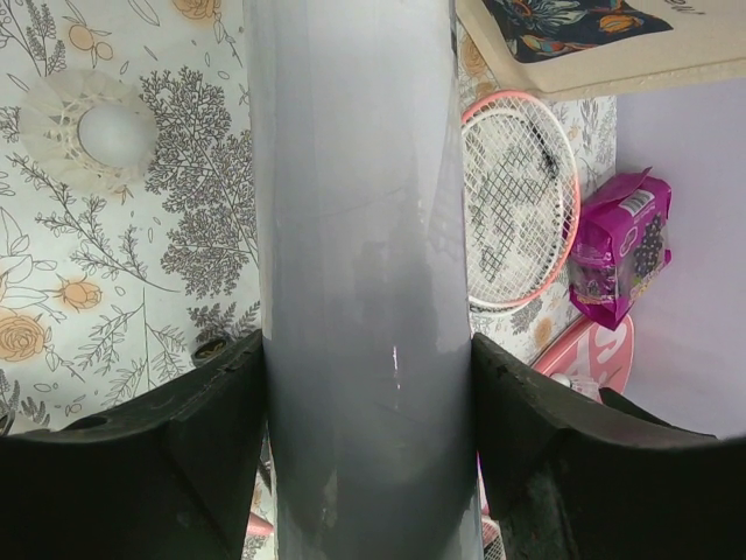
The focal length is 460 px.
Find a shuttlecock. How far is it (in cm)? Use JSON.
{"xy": [86, 127], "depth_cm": 19.0}
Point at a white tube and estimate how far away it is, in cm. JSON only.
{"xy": [358, 174], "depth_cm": 10.6}
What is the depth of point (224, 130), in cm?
29.0
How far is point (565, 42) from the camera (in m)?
0.336
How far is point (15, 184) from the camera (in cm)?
23.4
